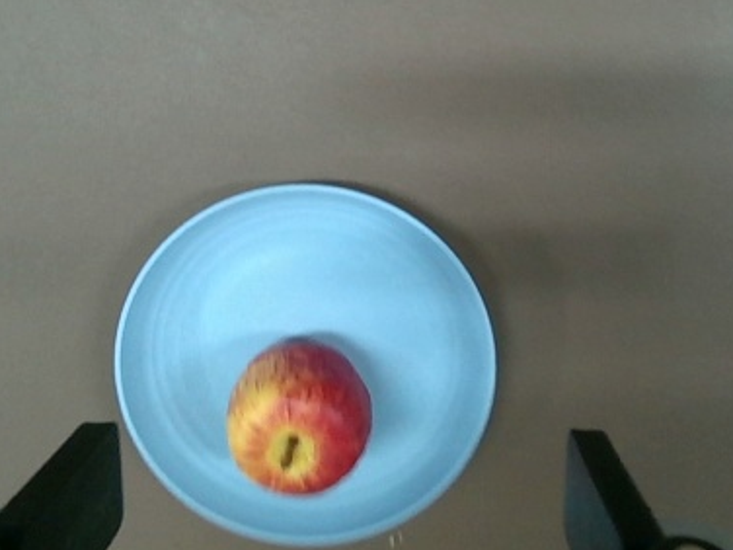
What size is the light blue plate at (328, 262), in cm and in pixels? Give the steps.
Physical span ≈ 20.0 cm
Edge pixels: (115, 365), (494, 365)
Span in pixels = 494 - 115 = 379 px
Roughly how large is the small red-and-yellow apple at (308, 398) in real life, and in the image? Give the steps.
Physical span ≈ 7.3 cm
Edge pixels: (265, 486), (333, 350)
Span in pixels = √((333 - 265)² + (486 - 350)²) = 152 px
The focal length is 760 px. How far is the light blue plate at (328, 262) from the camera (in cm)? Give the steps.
Depth = focal length · physical span / span in pixels = 760 · 20.0 / 379 = 40.1 cm
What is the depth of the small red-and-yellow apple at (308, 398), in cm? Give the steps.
Depth = focal length · physical span / span in pixels = 760 · 7.3 / 152 = 36.5 cm
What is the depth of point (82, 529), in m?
0.132
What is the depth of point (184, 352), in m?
0.411
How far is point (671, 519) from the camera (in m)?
0.440
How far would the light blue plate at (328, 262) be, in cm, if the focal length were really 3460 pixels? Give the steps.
Depth = focal length · physical span / span in pixels = 3460 · 20.0 / 379 = 182.6 cm
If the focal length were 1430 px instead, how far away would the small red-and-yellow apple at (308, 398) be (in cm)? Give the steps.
Depth = focal length · physical span / span in pixels = 1430 · 7.3 / 152 = 68.7 cm
